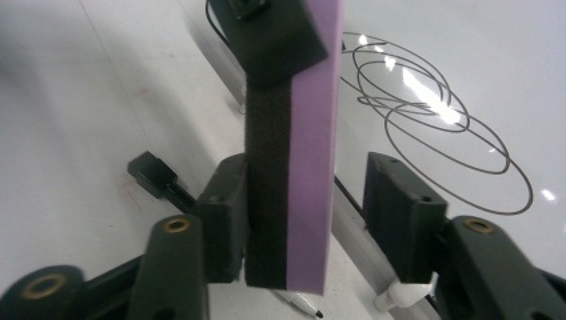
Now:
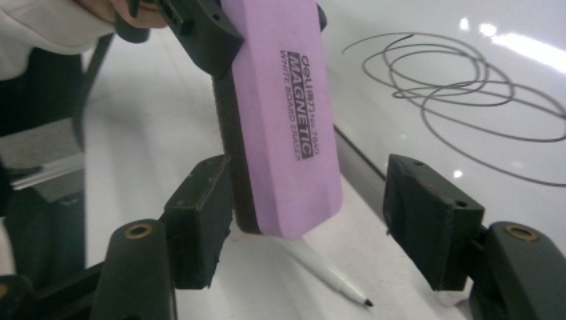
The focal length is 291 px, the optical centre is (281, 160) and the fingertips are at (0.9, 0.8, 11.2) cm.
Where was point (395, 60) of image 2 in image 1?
[364, 64]
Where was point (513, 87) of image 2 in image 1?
[469, 118]
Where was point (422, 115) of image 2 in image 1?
[385, 126]
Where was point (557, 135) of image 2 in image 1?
[499, 169]
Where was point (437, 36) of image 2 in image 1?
[409, 52]
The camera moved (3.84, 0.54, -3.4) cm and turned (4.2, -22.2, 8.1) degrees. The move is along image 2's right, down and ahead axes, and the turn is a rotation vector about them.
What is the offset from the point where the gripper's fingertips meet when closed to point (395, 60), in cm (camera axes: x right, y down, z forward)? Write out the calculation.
Match in image 1: (364, 64)
Lens distortion: small
Without the rotation = (364, 64) rotated by (-4.2, 22.2, -8.1) degrees = (487, 49)
Parallax in x = 487 - 395 = 92 px
Pixels from centre = 487 - 281 = 206 px
Depth = (focal length * move right - pixels from centre * move ahead) / parallax = (291 * 3.84 - 206 * (-3.4)) / 92 = (1117.44 - (-700.4)) / 92 = 1817.84 / 92 = 19.8 cm
Right of the camera = (x - centre x) * depth / focal length = (395 - 281) * 19.8 / 291 = 7.8 cm
Down from the camera = (y - centre y) * depth / focal length = (60 - 160) * 19.8 / 291 = -6.8 cm
Offset = (right, down, depth) - fingertips = (7.8, -6.8, 19.8) - (0.9, 0.8, 11.2) = (6.9, -7.6, 8.6) cm
Between the fingers? no
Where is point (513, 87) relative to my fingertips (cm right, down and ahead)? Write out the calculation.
Match in image 1: (469, 118)
Lens distortion: small
Without the rotation = (469, 118) rotated by (-4.2, 22.2, -8.1) degrees = (679, 78)
Parallax in x = 679 - 513 = 166 px
Pixels from centre = 679 - 281 = 398 px
Depth = (focal length * move right - pixels from centre * move ahead) / parallax = (291 * 3.84 - 398 * (-3.4)) / 166 = (1117.44 - (-1353.2)) / 166 = 2470.64 / 166 = 14.9 cm
Right of the camera = (x - centre x) * depth / focal length = (513 - 281) * 14.9 / 291 = 11.9 cm
Down from the camera = (y - centre y) * depth / focal length = (87 - 160) * 14.9 / 291 = -3.7 cm
Offset = (right, down, depth) - fingertips = (11.9, -3.7, 14.9) - (0.9, 0.8, 11.2) = (11.0, -4.5, 3.7) cm
Between the fingers? no
